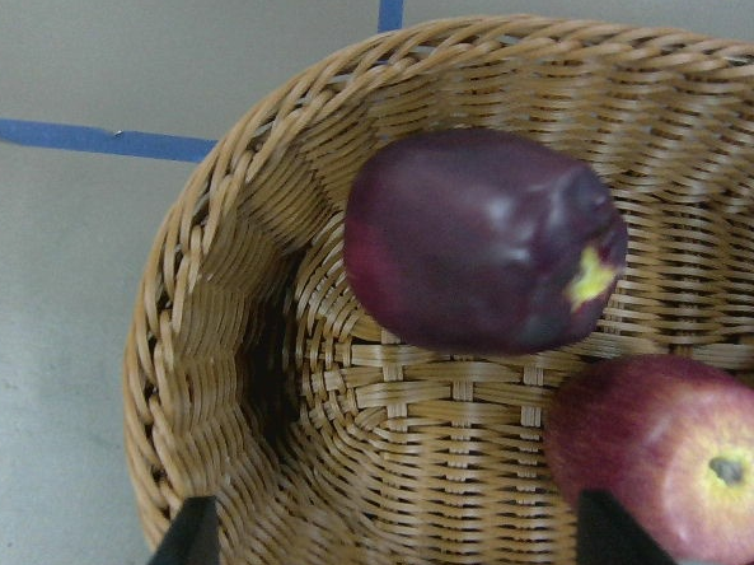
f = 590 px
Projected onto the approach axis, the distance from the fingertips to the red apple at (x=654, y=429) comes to 3.7 cm.
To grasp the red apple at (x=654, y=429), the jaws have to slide right.
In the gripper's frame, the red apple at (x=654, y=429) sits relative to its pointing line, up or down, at 0.8 cm up.
